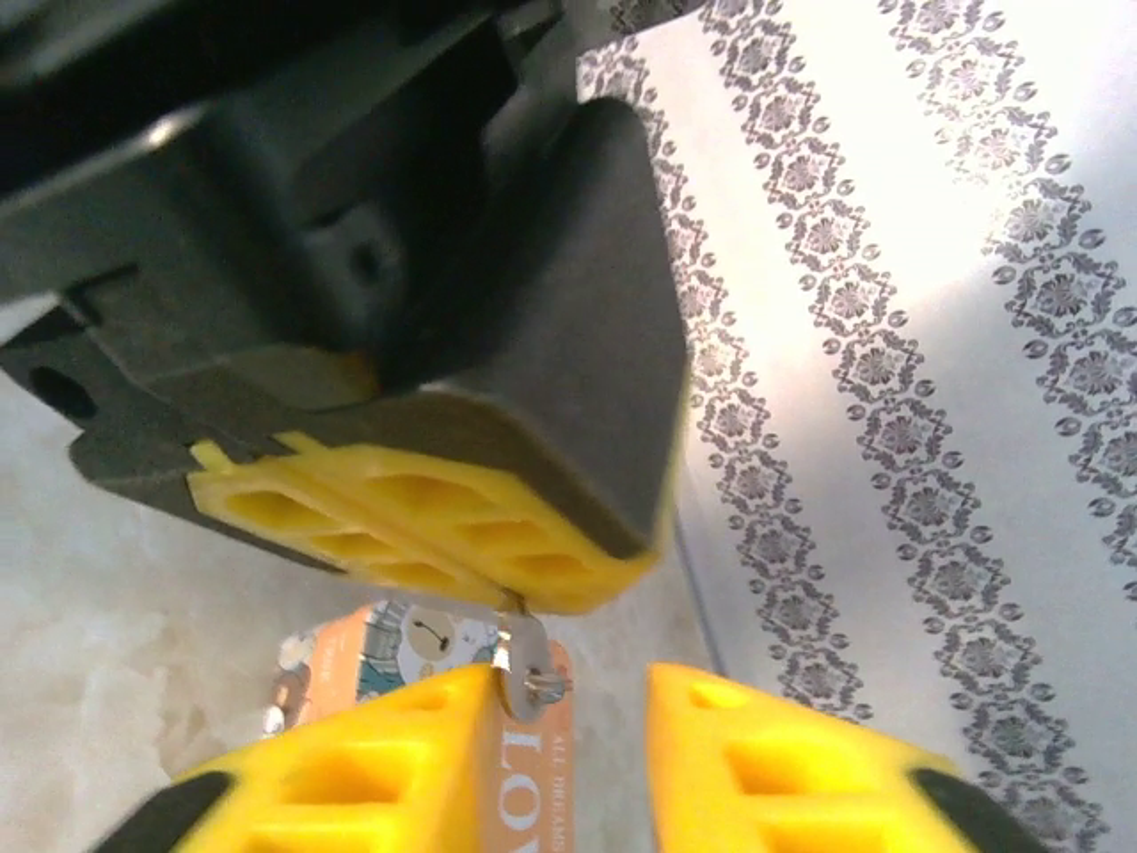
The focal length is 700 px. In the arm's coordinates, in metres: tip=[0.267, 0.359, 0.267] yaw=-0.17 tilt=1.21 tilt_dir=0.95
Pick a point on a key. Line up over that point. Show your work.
Key: pixel (519, 649)
Where the gripper would land: (532, 705)
Error right in the image ~ -0.003 m
Error up in the image ~ 0.007 m
Image right, in the arm's axes = (cos(yaw), sin(yaw)) = (cos(-0.17), sin(-0.17)) = (0.986, -0.169)
Image up, in the arm's axes = (-sin(yaw), cos(yaw)) = (0.169, 0.986)
Move = error right * image right + error up * image up = -0.003 * (0.986, -0.169) + 0.007 * (0.169, 0.986) = (-0.002, 0.007) m
Target = tip + move = (0.267, 0.359) + (-0.002, 0.007) = (0.265, 0.366) m
Length of the move = sqrt((-0.002)**2 + 0.007**2) = 0.007 m
Lined up before the move (within 0.02 m)? 0.007 < 0.02, so yes
